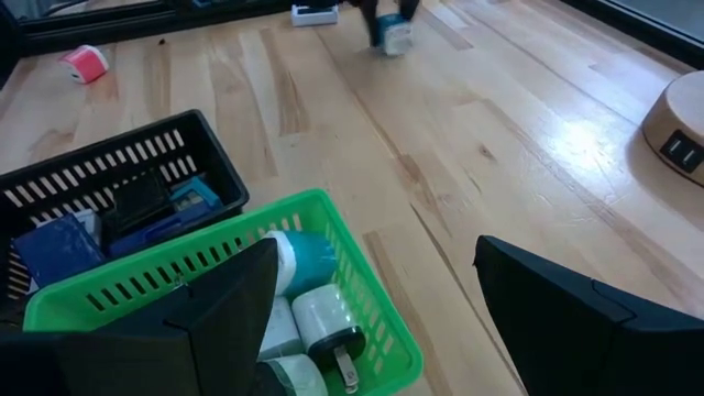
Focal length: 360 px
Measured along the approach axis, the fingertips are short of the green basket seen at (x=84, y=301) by 5.3 cm.
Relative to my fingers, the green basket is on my left.
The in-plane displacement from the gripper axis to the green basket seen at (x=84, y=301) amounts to 14.5 cm to the left and 5.8 cm down.
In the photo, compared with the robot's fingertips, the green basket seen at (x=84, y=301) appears lower.
